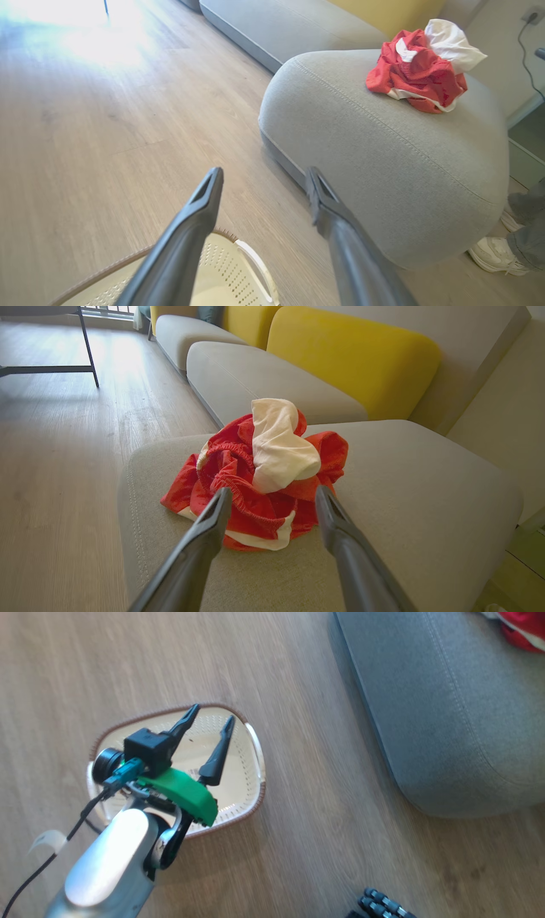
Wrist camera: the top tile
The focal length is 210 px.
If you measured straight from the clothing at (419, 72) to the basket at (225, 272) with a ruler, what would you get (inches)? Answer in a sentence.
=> The distance separating the clothing at (419, 72) and the basket at (225, 272) is roughly 21.3 in.
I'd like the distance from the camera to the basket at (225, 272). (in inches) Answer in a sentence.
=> Along the camera's viewing axis, the basket at (225, 272) is 16.1 in out.
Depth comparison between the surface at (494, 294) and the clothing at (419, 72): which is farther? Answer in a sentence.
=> Comparing how far the surface at (494, 294) and the clothing at (419, 72) are from the camera, the farther is the surface at (494, 294).
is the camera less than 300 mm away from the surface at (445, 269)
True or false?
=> False.
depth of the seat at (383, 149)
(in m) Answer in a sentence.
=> Along the camera's viewing axis, the seat at (383, 149) is 0.397 m out.
